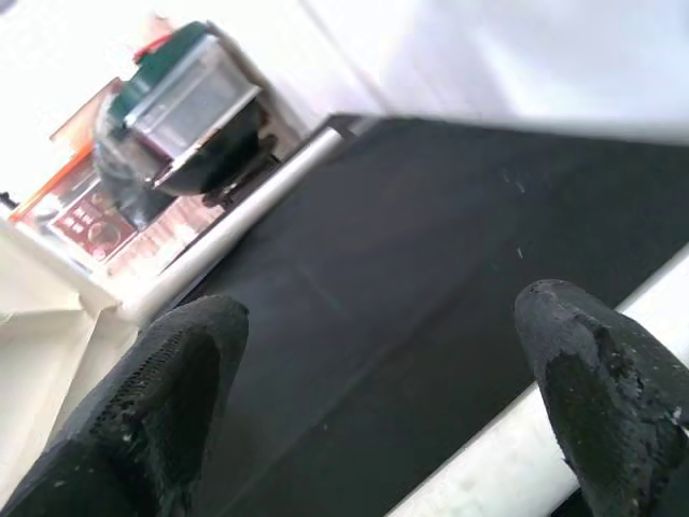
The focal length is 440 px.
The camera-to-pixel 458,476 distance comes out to 17.2 centimetres.
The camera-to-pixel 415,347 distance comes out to 24.9 centimetres.
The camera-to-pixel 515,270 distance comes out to 24.1 centimetres.
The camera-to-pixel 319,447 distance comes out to 24.1 centimetres.
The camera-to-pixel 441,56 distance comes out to 38.3 centimetres.
